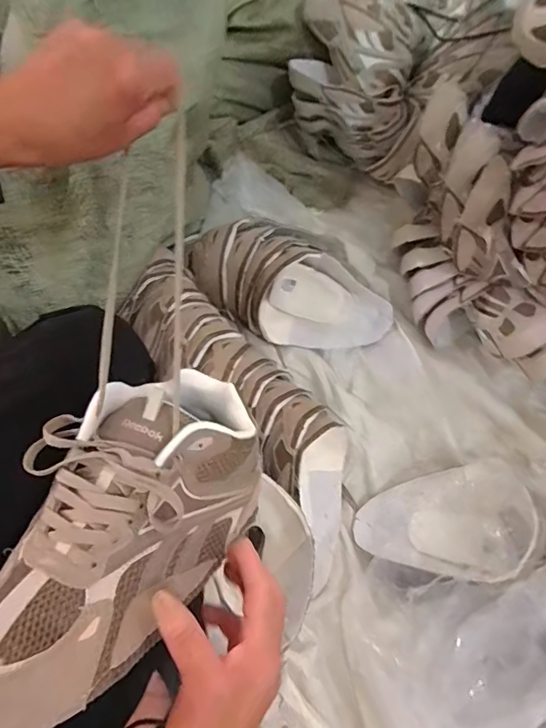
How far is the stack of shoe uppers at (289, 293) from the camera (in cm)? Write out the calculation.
Edges: (203, 234), (371, 345)
Actual size ≈ 32.9 cm
Size in pixels = sqrt((371 - 203)^2 + (345 - 234)^2) = 201 px
Focal length ≈ 440 px
Distance = focal length * actual size / size in pixels = 440 * 32.9 / 201 = 72.0 cm
